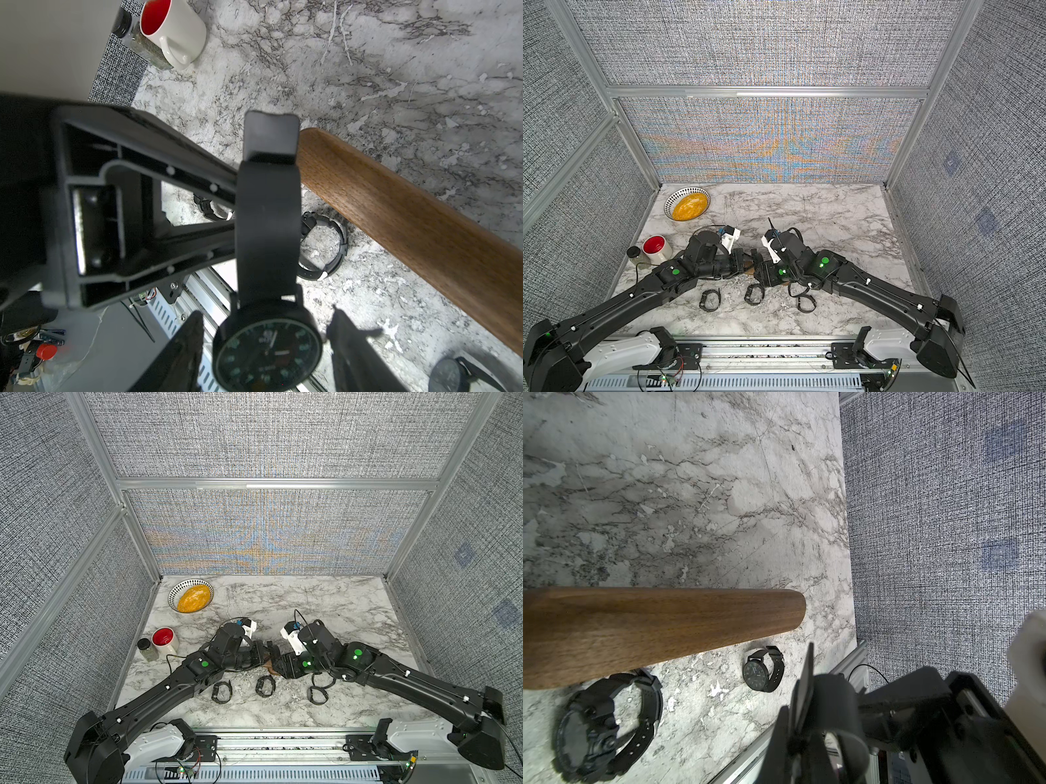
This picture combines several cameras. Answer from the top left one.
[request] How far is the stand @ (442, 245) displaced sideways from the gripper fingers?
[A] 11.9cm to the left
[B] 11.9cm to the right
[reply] [B] 11.9cm to the right
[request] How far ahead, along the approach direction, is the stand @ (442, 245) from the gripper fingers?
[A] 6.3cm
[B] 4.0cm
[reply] [A] 6.3cm
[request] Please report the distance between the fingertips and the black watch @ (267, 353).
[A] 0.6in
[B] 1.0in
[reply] [A] 0.6in
